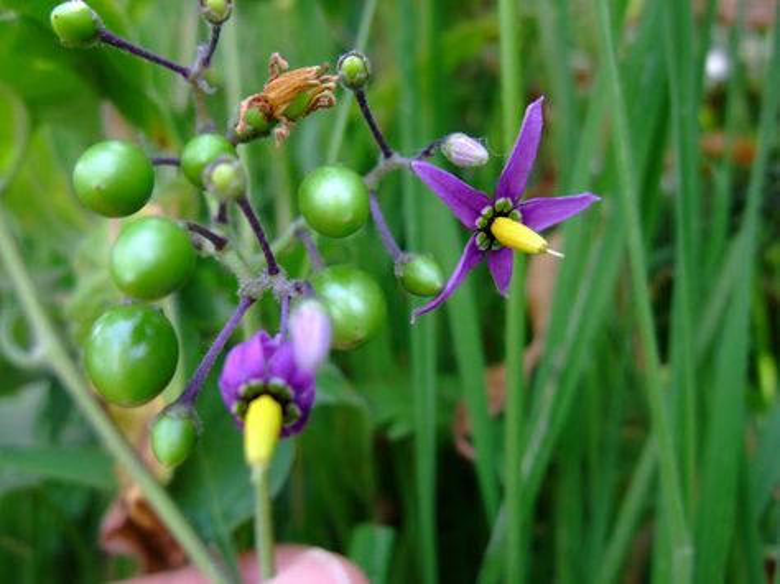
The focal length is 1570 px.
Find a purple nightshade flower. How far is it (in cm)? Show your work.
Position in the image: (501, 211)
Opposite edges: (413, 318), (542, 97)
Apparent span = sqrt((542 - 413)^2 + (318 - 97)^2) = 256 px
Real span: about 2.1 cm
Depth = focal length * real span / apparent span = 1570 * 2.1 / 256 = 12.9 cm
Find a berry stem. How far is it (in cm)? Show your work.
Position in the image: (213, 352)
Opposite edges: (181, 403), (247, 296)
Apparent span = sqrt((247 - 181)^2 + (403 - 296)^2) = 126 px
Real span: about 1.0 cm
Depth = focal length * real span / apparent span = 1570 * 1.0 / 126 = 12.5 cm
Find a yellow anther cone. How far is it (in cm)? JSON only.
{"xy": [262, 430], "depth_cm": 11.6}
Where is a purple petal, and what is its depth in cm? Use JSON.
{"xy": [522, 155], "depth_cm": 12.8}
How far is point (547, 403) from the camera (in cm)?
16.7
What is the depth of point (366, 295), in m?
0.124
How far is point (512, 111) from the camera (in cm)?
14.0
